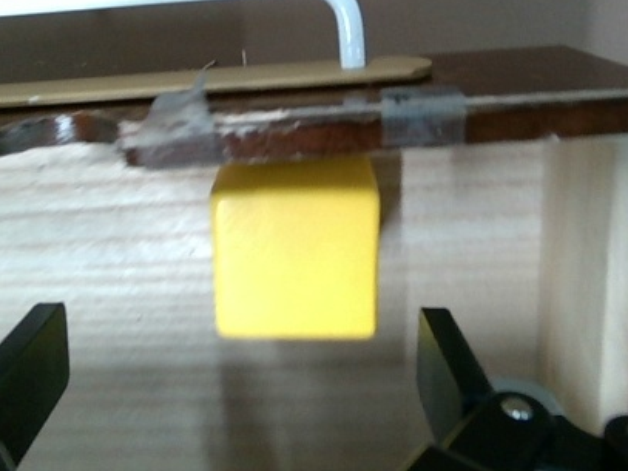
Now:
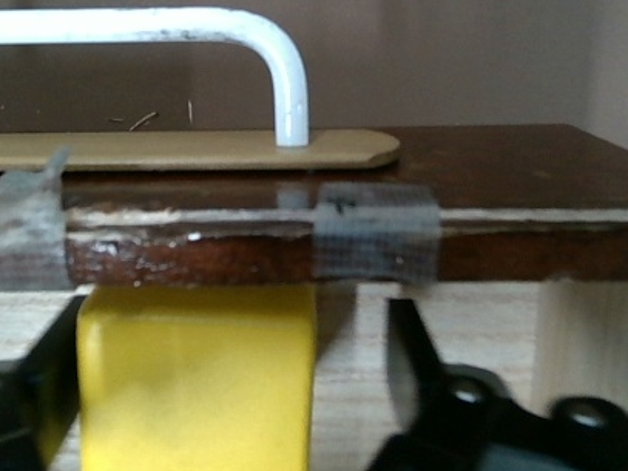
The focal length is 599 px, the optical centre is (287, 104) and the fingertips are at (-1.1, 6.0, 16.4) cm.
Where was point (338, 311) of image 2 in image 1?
[388, 199]
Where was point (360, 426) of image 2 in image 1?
[407, 289]
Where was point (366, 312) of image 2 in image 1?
[408, 200]
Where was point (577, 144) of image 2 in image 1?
[563, 56]
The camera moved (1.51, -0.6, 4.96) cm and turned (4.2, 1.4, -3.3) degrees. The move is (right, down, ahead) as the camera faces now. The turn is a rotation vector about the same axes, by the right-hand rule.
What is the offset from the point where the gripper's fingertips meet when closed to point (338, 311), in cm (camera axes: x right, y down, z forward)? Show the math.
In image 1: (388, 199)
Lens distortion: small
With the camera's turn undone = (388, 199) rotated by (-4.2, -1.4, 3.3) degrees = (367, 249)
Shift in y = 249 - 311 = -62 px
Pixels from centre = 249 - 104 = 145 px
Depth = (focal length × move down - pixels from centre × move ahead) / shift = (599 × (-0.6) - 145 × 4.96) / (-62) = (-359.4 - 719.2) / (-62) = -1078.6 / (-62) = 17.4 cm
Right of the camera = (x - centre x) × depth / focal length = (338 - 287) × 17.4 / 599 = 1.5 cm
Down from the camera = (y - centre y) × depth / focal length = (311 - 104) × 17.4 / 599 = 6.0 cm
Offset = (right, down, depth) - fingertips = (1.5, 6.0, 17.4) - (-1.1, 6.0, 16.4) = (2.6, 0.0, 1.0) cm
Between the fingers? maybe
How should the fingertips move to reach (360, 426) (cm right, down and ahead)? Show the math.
In image 1: (407, 289)
Lens distortion: small
With the camera's turn undone = (407, 289) rotated by (-4.2, -1.4, 3.3) degrees = (382, 344)
Shift in y = 344 - 426 = -82 px
Pixels from centre = 344 - 104 = 240 px
Depth = (focal length × move down - pixels from centre × move ahead) / shift = (599 × (-0.6) - 240 × 4.96) / (-82) = (-359.4 - 1190.4) / (-82) = -1549.8 / (-82) = 18.9 cm
Right of the camera = (x - centre x) × depth / focal length = (360 - 287) × 18.9 / 599 = 2.3 cm
Down from the camera = (y - centre y) × depth / focal length = (426 - 104) × 18.9 / 599 = 10.2 cm
Offset = (right, down, depth) - fingertips = (2.3, 10.2, 18.9) - (-1.1, 6.0, 16.4) = (3.4, 4.2, 2.5) cm
Between the fingers? no
